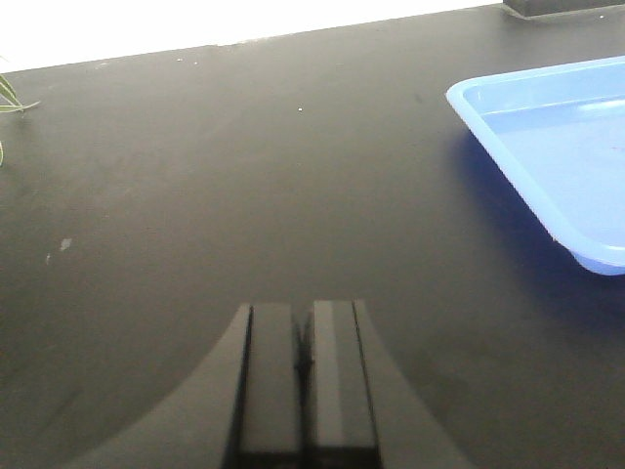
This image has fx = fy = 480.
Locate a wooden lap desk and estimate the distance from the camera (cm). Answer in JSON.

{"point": null, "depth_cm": null}

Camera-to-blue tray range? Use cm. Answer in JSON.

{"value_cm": 42.7}

